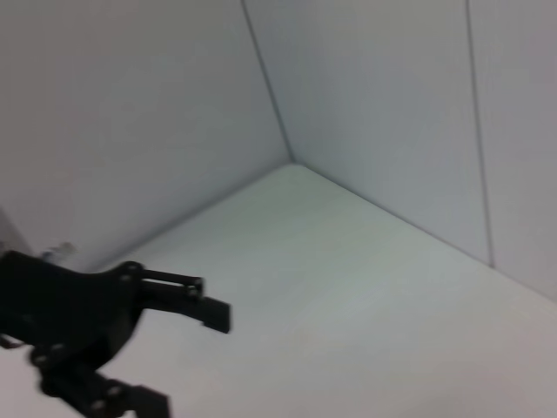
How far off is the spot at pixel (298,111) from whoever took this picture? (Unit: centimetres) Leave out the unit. 70.1
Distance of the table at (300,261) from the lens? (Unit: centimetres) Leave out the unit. 60.2
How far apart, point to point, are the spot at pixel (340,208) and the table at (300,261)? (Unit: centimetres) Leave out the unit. 10.1
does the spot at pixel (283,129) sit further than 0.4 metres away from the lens Yes.
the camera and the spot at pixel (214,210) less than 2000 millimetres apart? Yes.
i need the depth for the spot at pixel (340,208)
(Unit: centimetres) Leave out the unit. 66.4
